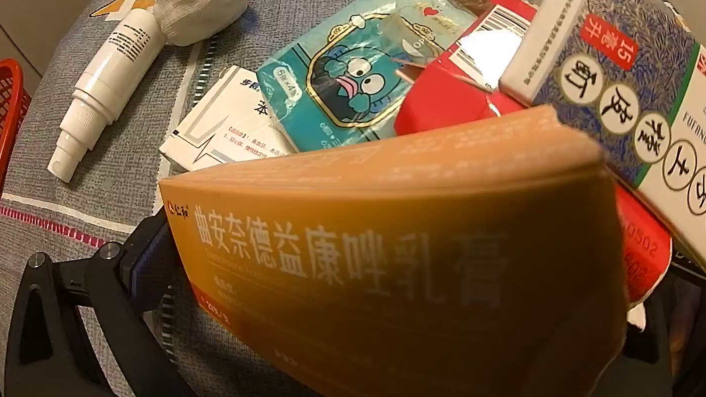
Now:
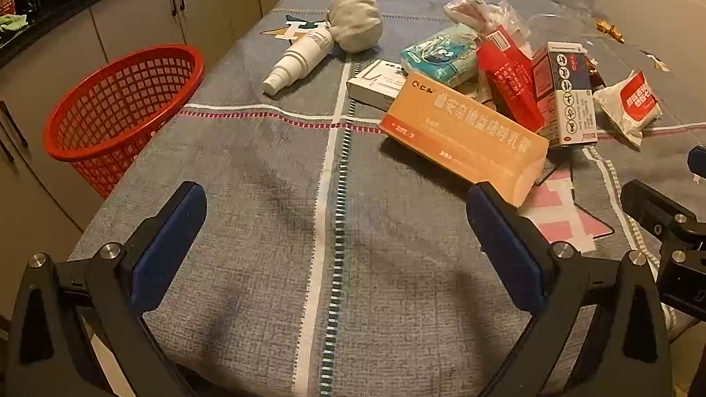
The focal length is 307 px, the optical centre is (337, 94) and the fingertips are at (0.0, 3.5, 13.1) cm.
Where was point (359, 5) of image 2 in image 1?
out of view
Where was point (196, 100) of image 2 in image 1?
[9, 178]
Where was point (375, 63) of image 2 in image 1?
[225, 78]
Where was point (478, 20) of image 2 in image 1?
out of view
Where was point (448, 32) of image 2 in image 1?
[379, 5]
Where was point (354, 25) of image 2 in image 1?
out of view
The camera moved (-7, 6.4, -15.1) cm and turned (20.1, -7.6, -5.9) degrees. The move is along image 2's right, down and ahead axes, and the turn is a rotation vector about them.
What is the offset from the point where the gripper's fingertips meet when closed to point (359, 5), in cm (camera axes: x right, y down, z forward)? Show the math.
In image 1: out of view, so can't triangulate
Depth by eye ≈ 29.6 cm
Right of the camera ≈ 2.2 cm
Down from the camera ≈ -8.9 cm
Offset = (right, down, depth) - fingertips = (2.2, -8.9, 29.6) - (0.0, 3.5, 13.1) = (2.2, -12.4, 16.5) cm
Between the fingers? no
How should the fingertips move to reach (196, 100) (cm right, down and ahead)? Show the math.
In image 1: (9, 178)
Lens distortion: too large to triangulate
Depth by eye ≈ 25.0 cm
Right of the camera ≈ -12.4 cm
Down from the camera ≈ 0.6 cm
Offset = (right, down, depth) - fingertips = (-12.4, 0.6, 25.0) - (0.0, 3.5, 13.1) = (-12.4, -2.9, 11.9) cm
Between the fingers? no
